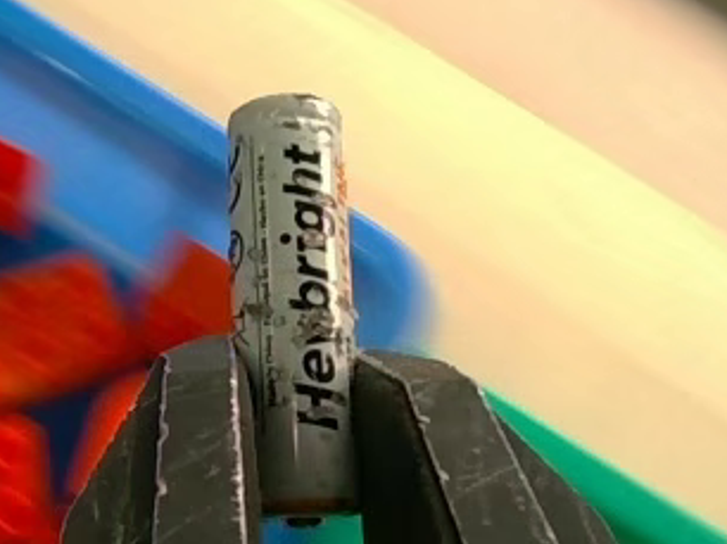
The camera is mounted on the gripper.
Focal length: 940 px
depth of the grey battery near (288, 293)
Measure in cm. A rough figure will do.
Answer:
11 centimetres.
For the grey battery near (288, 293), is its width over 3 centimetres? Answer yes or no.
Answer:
No.
